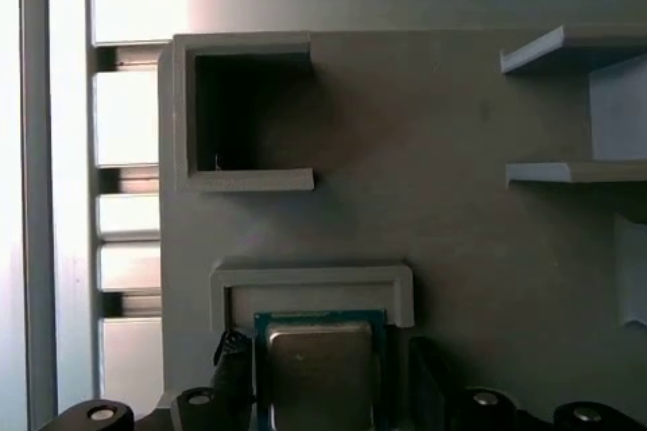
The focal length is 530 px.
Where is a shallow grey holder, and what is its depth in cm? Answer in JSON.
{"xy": [643, 76], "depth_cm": 14.0}
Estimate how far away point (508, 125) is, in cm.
16.6
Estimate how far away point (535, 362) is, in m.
0.16
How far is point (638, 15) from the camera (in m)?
0.17
